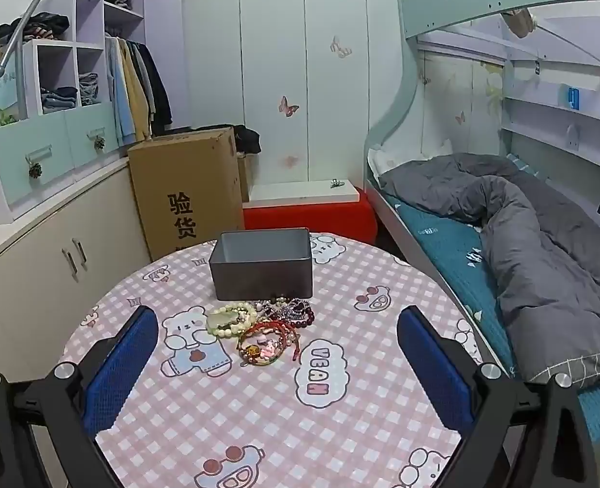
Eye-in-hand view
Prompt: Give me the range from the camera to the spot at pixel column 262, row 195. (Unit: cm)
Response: About 175 cm

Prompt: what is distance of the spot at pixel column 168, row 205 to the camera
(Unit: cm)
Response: About 122 cm

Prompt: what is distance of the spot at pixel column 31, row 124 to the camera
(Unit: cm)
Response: About 61 cm

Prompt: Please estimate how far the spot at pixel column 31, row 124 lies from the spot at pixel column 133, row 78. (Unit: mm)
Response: About 679 mm

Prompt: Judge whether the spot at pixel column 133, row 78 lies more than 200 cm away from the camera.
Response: No

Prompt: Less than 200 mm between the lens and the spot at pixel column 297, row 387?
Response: No

